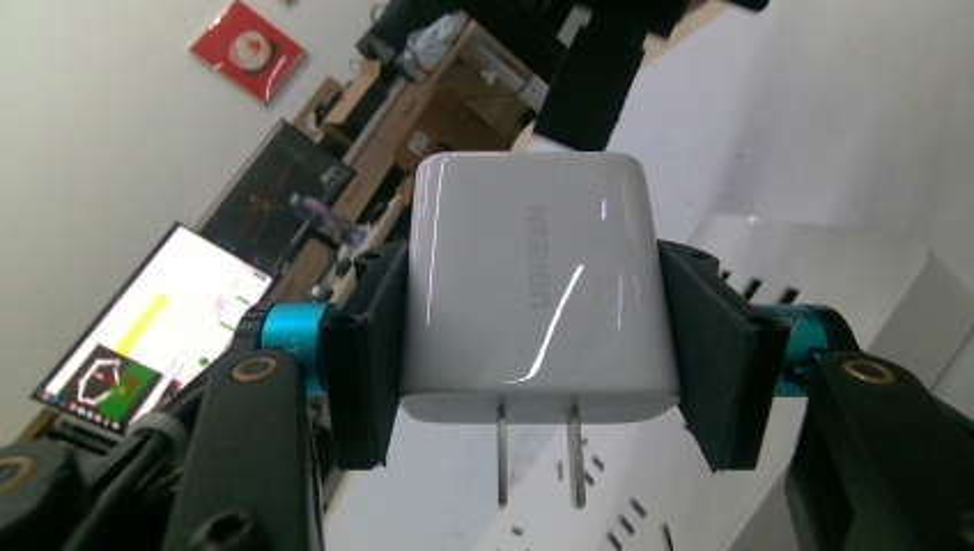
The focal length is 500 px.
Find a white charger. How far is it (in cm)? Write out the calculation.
Pixel: (538, 345)
Opposite edges: (406, 324), (668, 332)
Size in the image = √((668 − 406)² + (332 − 324)²) = 262 px
Real size ≈ 4.2 cm
Distance from the camera = focal length × real size ÷ size in the image = 500 × 4.2 ÷ 262 = 8.0 cm
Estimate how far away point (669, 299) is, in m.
0.08
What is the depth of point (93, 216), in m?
2.54
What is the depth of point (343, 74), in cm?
305.3
